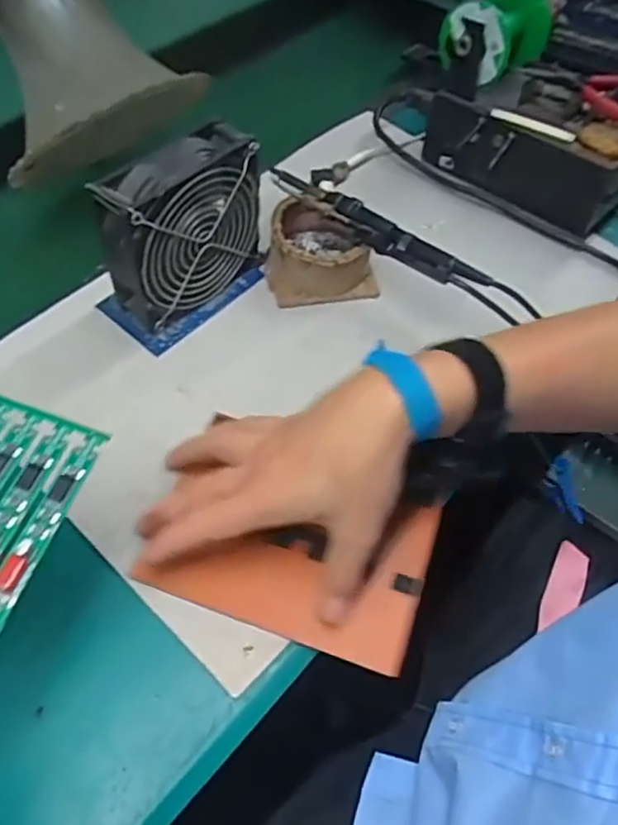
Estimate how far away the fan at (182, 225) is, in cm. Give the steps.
Opposite edges: (106, 263), (259, 185)
Real size across the view ≈ 12.9 cm
Size in the image = sqrt((259 - 106)^2 + (263 - 185)^2) = 172 px
Focal length ≈ 650 px
Depth = focal length * real size / size in the image = 650 * 12.9 / 172 = 48.8 cm
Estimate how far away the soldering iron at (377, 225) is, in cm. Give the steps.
Opposite edges: (278, 168), (470, 281)
Real size across the view ≈ 17.4 cm
Size in the image = sqrt((470 - 278)^2 + (281 - 168)^2) = 223 px
Depth = focal length * real size / size in the image = 650 * 17.4 / 223 = 50.7 cm
